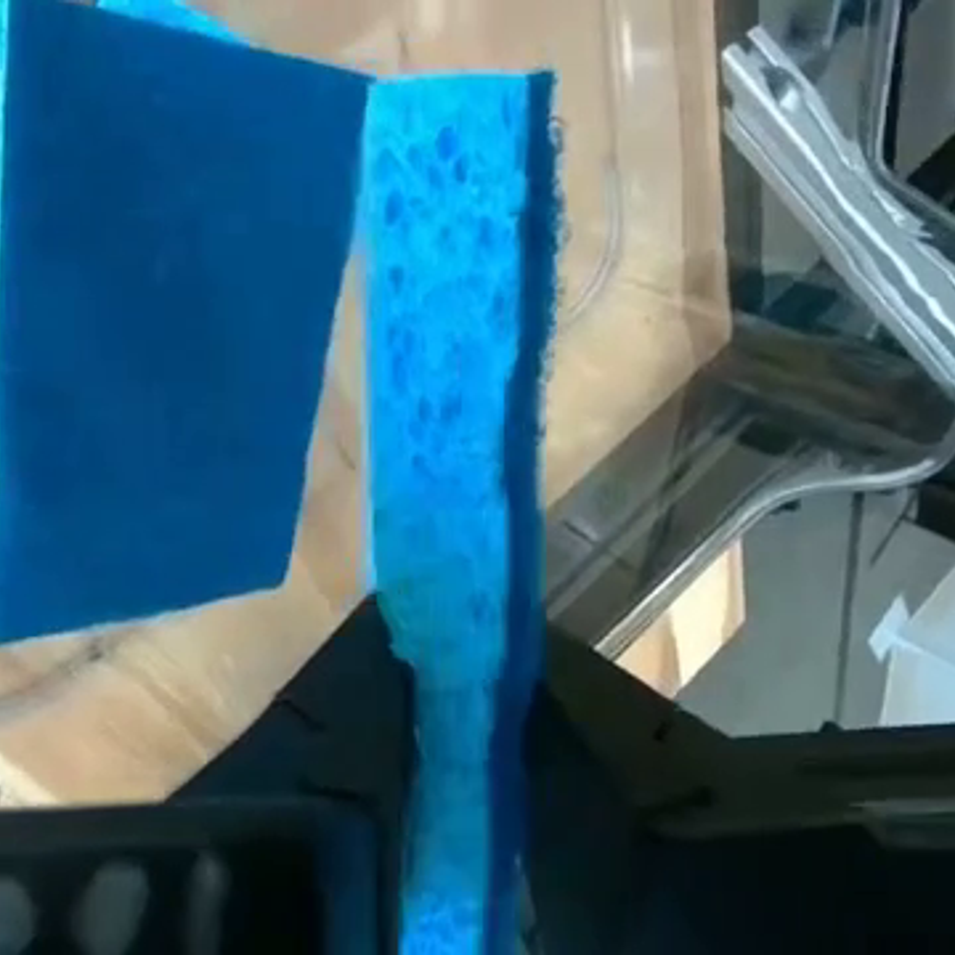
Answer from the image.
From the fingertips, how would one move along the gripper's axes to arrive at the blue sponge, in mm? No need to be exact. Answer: Left by 4 mm, up by 31 mm, back by 22 mm
